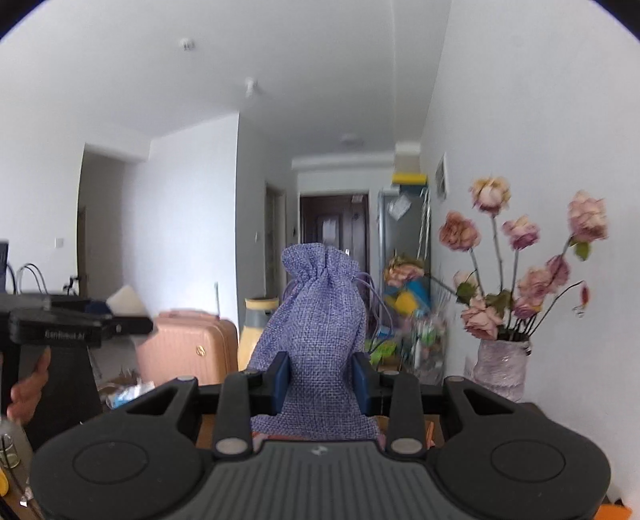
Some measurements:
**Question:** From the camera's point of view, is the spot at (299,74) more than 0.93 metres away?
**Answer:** yes

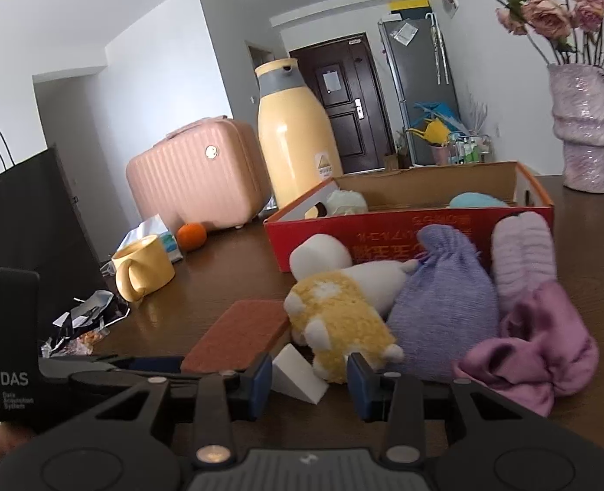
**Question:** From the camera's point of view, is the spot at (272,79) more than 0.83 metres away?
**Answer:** no

